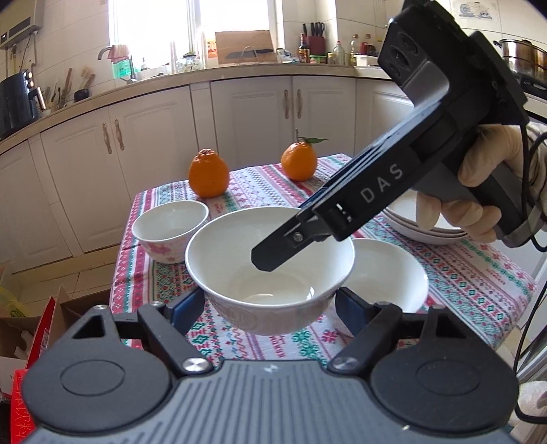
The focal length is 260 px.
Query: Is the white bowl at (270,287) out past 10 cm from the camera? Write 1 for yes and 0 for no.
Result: 1
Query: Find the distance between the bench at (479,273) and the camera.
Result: around 26.6 cm
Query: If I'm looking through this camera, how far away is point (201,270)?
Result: around 15.6 cm
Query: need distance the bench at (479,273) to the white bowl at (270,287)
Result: around 30.6 cm
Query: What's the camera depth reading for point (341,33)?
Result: around 116.5 cm
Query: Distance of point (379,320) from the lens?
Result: around 8.3 cm
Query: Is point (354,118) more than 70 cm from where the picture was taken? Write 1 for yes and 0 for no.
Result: 1
